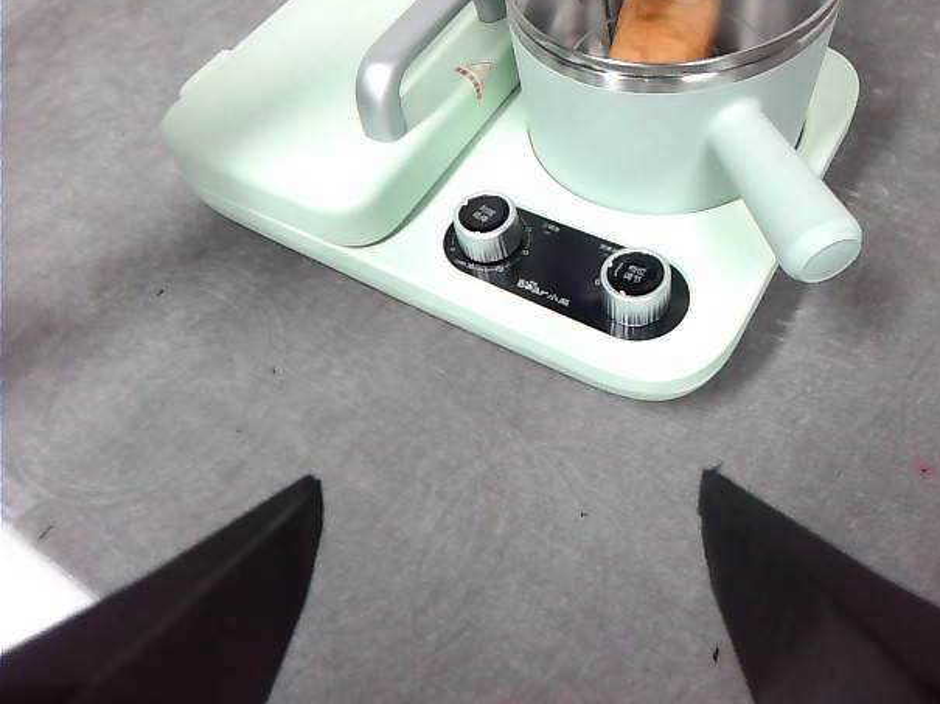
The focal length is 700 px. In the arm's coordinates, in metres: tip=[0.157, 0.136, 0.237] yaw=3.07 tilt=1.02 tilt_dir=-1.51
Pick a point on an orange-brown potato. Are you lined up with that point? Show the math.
Orange-brown potato: at (670, 17)
Going straight down, the gripper lands: below the image
Gap right in the image ≈ 0.058 m
Gap up in the image ≈ 0.257 m
Image right, in the arm's axes = (cos(yaw), sin(yaw)) = (cos(3.07), sin(3.07)) = (-0.997, 0.072)
Image up, in the arm's axes = (-sin(yaw), cos(yaw)) = (-0.072, -0.997)
Move = gap right · image right + gap up · image up = 0.058 · (-0.997, 0.072) + 0.257 · (-0.072, -0.997) = (-0.076, -0.252) m
Goal = tip + move = (0.157, 0.136) + (-0.076, -0.252) = (0.081, -0.116) m
Length of the move = √((-0.076)² + (-0.252)²) = 0.263 m
Lined up (within 0.02 m)? 0.263 ≥ 0.02, so no
